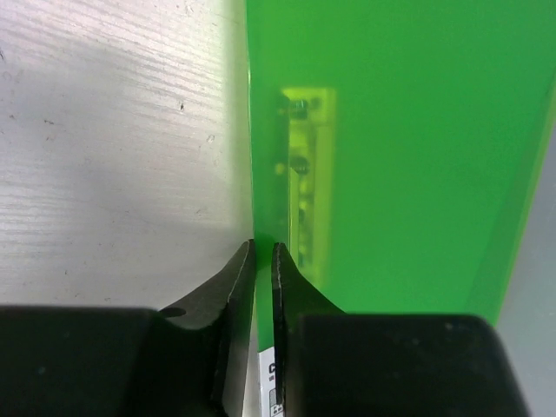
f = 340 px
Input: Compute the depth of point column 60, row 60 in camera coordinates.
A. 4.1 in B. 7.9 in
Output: A.
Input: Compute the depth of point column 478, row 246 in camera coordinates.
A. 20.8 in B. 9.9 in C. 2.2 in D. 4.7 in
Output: B.
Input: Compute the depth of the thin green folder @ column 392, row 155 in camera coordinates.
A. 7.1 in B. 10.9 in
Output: A.
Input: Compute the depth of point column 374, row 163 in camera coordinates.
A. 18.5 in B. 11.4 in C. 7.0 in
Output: C.
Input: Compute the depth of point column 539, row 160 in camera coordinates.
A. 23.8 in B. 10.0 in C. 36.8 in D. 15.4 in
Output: B.
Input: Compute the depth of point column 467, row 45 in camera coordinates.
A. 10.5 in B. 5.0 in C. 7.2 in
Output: C.
